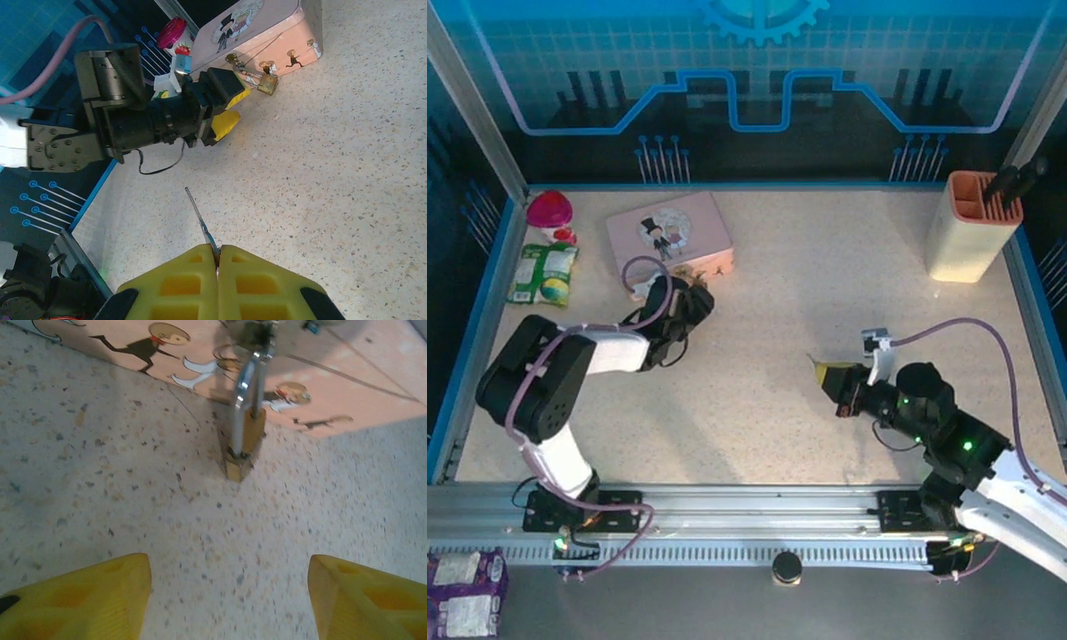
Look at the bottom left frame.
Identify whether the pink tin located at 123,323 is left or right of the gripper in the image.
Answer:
Left.
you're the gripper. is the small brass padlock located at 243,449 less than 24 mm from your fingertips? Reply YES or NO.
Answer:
NO.
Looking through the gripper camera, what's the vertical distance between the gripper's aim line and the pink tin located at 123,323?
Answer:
Up by 73 mm.
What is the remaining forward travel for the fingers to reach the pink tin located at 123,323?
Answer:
30 mm.
